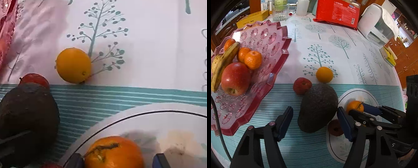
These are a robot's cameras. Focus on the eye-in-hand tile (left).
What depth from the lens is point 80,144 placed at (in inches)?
6.13

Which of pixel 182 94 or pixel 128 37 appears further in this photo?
pixel 128 37

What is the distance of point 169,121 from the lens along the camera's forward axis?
0.440ft

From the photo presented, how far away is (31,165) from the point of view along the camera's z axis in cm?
16.7

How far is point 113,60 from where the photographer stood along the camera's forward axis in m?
0.182

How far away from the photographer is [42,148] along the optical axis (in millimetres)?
144

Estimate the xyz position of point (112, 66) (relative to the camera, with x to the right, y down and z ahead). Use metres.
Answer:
(0.008, -0.016, 0.179)

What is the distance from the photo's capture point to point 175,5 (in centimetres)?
18.5

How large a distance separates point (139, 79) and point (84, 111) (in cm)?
5.6

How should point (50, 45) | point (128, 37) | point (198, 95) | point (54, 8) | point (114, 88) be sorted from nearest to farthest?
point (198, 95) → point (114, 88) → point (128, 37) → point (50, 45) → point (54, 8)

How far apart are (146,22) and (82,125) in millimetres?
122

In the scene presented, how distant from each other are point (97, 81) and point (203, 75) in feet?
0.311

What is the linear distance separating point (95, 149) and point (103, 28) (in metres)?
0.143

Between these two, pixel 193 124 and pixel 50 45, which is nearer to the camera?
pixel 193 124

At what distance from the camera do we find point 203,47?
5.88 inches

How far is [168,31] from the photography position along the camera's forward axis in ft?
0.565

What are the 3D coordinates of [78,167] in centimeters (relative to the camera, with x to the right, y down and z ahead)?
(-1.5, 4.8, 10.1)

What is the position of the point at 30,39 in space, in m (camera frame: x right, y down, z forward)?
(-0.111, -0.070, 0.269)

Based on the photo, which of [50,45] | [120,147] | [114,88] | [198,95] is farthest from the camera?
[50,45]

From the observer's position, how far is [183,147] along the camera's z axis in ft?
0.395

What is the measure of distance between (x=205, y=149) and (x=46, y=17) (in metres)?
0.276

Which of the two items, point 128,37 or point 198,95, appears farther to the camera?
point 128,37

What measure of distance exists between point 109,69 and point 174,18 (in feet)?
0.278
